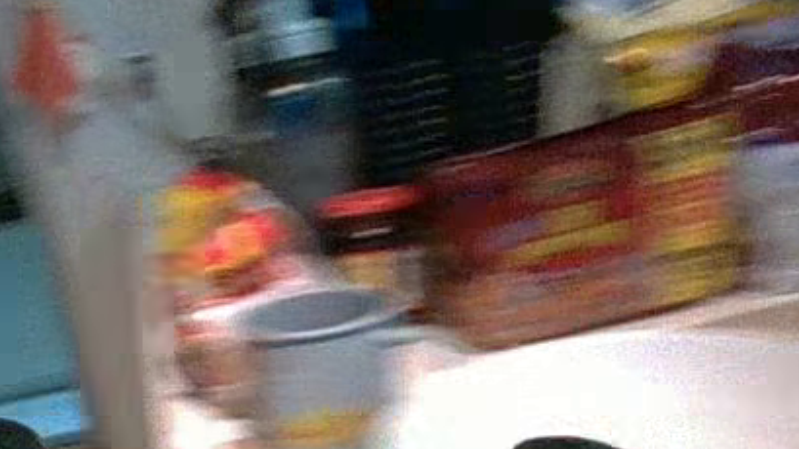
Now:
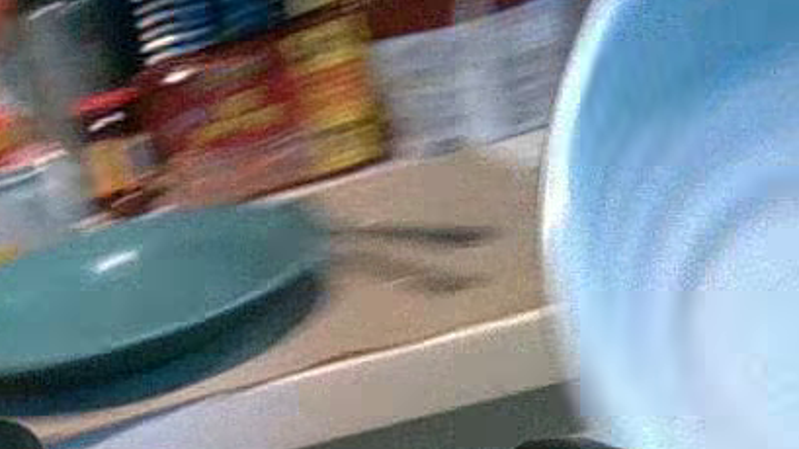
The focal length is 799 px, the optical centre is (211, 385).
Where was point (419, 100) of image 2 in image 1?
[798, 222]
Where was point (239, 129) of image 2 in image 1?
[567, 249]
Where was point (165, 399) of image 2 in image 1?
out of view
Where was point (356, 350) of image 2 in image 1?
out of view
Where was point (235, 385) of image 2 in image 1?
out of view
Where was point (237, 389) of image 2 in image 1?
out of view
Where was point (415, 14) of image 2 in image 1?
out of view
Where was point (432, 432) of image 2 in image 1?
out of view
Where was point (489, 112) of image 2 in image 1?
out of view
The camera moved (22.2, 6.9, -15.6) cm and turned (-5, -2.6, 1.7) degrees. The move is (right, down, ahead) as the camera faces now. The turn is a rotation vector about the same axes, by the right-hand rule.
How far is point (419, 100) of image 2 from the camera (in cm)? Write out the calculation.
Same point in image 1: (798, 222)
Lens distortion: small
With the camera's turn undone = (798, 222) rotated by (5, 2.6, -1.7) degrees = (864, 121)
Shift in x = 864 - 419 = 445 px
Pixels from centre = 864 - 211 = 653 px
Depth = (focal length * move right - pixels from centre * move ahead) / shift = (799 * 22.2 - 653 * (-15.6)) / 445 = (17737.8 - (-10186.8)) / 445 = 27924.6 / 445 = 62.8 cm
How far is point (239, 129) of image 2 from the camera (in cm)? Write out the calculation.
Same point in image 1: (567, 249)
Lens distortion: small
With the camera's turn undone = (567, 249) rotated by (5, 2.6, -1.7) degrees = (614, 161)
Shift in x = 614 - 239 = 375 px
Pixels from centre = 614 - 211 = 403 px
Depth = (focal length * move right - pixels from centre * move ahead) / shift = (799 * 22.2 - 403 * (-15.6)) / 375 = (17737.8 - (-6286.8)) / 375 = 24024.6 / 375 = 64.1 cm
